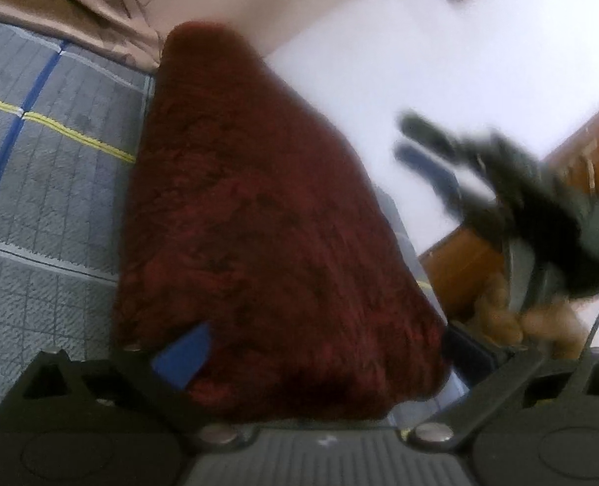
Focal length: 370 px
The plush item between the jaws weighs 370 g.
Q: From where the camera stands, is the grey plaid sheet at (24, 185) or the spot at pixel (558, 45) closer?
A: The grey plaid sheet at (24, 185).
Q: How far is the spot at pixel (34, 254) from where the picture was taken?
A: Approx. 14.6 cm.
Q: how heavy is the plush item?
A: 370 g
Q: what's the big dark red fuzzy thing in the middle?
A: It looks like a plush pillow or cushion with a dark red cover.
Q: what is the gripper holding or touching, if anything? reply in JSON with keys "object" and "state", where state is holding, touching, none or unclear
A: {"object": "dark red plush item", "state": "unclear"}
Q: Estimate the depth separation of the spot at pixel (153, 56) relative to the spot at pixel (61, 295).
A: Approx. 16.9 cm.
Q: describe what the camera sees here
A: A gripper's-eye view of a dark red plush item on a grey checked cloth with blue and yellow lines, with a hand holding a blurry dark device on the right and a pale wall behind.
